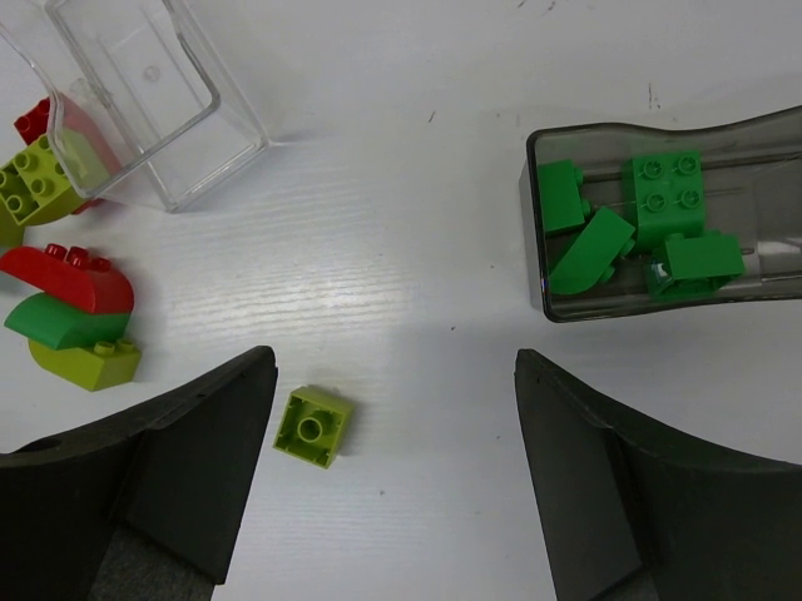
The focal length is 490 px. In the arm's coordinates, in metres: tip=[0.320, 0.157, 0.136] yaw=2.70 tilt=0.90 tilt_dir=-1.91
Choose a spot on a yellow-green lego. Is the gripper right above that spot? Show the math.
Yellow-green lego: at (102, 366)
Where the gripper would land: (433, 336)
Error right in the image ≈ -0.172 m
Error up in the image ≈ -0.015 m
Image right, in the arm's axes = (cos(yaw), sin(yaw)) = (cos(2.70), sin(2.70)) = (-0.904, 0.427)
Image up, in the arm's axes = (-sin(yaw), cos(yaw)) = (-0.427, -0.904)
Move = error right · image right + error up · image up = -0.172 · (-0.904, 0.427) + (-0.015) · (-0.427, -0.904) = (0.162, -0.060) m
Goal = tip + move = (0.320, 0.157) + (0.162, -0.060) = (0.482, 0.097) m
Length of the move = √(0.162² + (-0.060)²) = 0.173 m
Lined up (within 0.02 m)? 0.173 ≥ 0.02, so no
